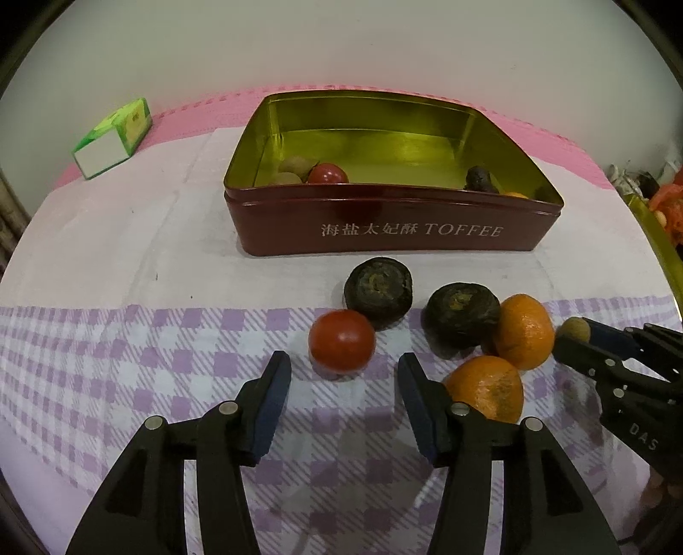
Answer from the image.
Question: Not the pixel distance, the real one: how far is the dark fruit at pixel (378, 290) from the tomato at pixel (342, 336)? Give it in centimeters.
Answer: It's about 3.2 centimeters.

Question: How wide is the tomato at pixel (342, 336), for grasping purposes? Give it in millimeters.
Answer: 29 millimeters wide.

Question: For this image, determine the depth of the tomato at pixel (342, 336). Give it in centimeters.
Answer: It's 10.7 centimeters away.

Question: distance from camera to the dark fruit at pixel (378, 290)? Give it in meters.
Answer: About 0.126 meters.

